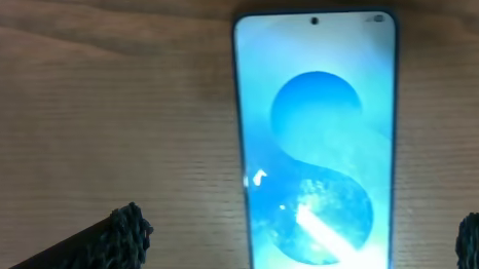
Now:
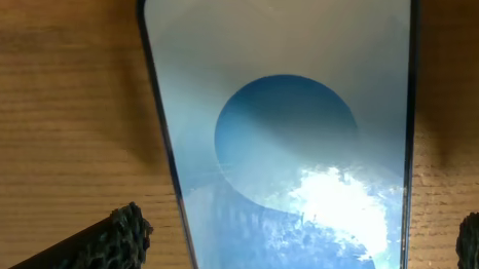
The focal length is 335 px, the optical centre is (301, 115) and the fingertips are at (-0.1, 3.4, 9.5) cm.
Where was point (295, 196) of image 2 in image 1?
[320, 153]
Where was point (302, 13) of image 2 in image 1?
[329, 35]
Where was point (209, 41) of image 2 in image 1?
[274, 50]
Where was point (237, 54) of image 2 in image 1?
[290, 59]
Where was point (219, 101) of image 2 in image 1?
[276, 87]
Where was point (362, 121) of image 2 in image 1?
[364, 102]
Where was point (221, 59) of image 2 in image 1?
[280, 61]
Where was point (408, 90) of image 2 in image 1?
[392, 84]
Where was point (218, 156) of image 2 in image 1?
[269, 125]
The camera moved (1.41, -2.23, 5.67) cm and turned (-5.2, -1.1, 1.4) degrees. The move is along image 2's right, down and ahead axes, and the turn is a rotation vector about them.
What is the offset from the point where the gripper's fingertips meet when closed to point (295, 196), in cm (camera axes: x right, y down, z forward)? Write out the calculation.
Same point in image 1: (320, 153)
Lens distortion: small
Without the rotation = (320, 153) rotated by (5.2, 1.1, -1.4) degrees = (327, 122)
Disparity in y = 122 - 196 = -74 px
Pixels from centre = 122 - 115 = 7 px
Depth = (focal length * move down - pixels from centre * move ahead) / disparity = (335 * (-2.23) - 7 * 5.67) / (-74) = (-747.05 - 39.69) / (-74) = -786.74 / (-74) = 10.6 cm
Right of the camera = (x - centre x) * depth / focal length = (295 - 301) * 10.6 / 335 = -0.2 cm
Down from the camera = (y - centre y) * depth / focal length = (196 - 115) * 10.6 / 335 = 2.6 cm
From the fingertips = (right, down, depth) - fingertips = (-0.2, 2.6, 10.6) - (-0.1, 3.4, 9.5) = (-0.1, -0.8, 1.1) cm
Would the fingertips close on that exact spot? maybe
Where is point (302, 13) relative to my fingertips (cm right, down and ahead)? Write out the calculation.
Same point in image 1: (329, 35)
Lens distortion: small
Without the rotation = (329, 35) rotated by (5.2, 1.1, -1.4) degrees = (334, 1)
Disparity in x = 334 - 302 = 32 px
Pixels from centre = 334 - 301 = 33 px
Depth = (focal length * move right - pixels from centre * move ahead) / disparity = (335 * 1.41 - 33 * 5.67) / 32 = (472.35 - 187.11) / 32 = 285.24 / 32 = 8.9 cm
Right of the camera = (x - centre x) * depth / focal length = (302 - 301) * 8.9 / 335 = 0.0 cm
Down from the camera = (y - centre y) * depth / focal length = (13 - 115) * 8.9 / 335 = -2.7 cm
From the fingertips = (right, down, depth) - fingertips = (0.0, -2.7, 8.9) - (-0.1, 3.4, 9.5) = (0.1, -6.1, -0.6) cm
Would the fingertips close on that exact spot? no
